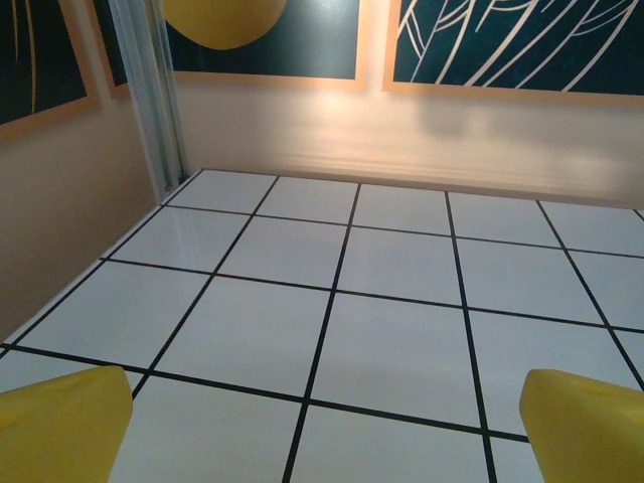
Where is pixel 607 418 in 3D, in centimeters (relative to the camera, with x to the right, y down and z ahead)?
(5.0, 3.0, 6.8)

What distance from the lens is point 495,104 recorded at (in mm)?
424

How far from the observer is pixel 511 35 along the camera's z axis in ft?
1.280

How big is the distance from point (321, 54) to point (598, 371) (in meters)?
0.382

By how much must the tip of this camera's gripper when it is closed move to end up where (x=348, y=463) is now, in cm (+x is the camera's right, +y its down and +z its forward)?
(1.3, 7.7, 10.6)

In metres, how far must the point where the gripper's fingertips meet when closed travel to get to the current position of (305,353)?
0.169

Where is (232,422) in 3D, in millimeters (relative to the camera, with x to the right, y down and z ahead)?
(-48, 98, 218)

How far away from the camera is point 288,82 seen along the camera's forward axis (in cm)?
45.2

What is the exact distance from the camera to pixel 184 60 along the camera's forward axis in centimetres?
46.1

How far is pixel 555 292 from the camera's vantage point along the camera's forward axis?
1.028 feet

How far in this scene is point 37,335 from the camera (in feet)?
0.880

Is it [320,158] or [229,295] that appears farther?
[320,158]

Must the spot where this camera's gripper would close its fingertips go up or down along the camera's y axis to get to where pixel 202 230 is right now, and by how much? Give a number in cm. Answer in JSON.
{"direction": "up", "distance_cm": 4.7}

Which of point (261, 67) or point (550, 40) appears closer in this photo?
point (550, 40)

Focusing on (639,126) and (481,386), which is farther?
(639,126)

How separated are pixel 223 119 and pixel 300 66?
0.381 feet

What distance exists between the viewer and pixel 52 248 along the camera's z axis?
343 millimetres

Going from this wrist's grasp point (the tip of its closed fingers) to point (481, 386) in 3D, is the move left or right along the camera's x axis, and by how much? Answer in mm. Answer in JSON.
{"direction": "right", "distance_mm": 96}

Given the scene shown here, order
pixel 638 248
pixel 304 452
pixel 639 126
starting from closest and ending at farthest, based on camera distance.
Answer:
1. pixel 304 452
2. pixel 638 248
3. pixel 639 126

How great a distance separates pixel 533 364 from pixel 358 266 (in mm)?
147

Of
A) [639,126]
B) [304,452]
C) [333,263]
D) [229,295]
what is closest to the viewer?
[304,452]

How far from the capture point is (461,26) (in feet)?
1.293

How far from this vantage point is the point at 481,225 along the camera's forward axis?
0.397 metres

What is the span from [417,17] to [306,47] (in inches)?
4.65

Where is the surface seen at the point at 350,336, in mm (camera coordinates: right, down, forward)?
(21, 63, 272)

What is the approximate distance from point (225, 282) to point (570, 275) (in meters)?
0.285
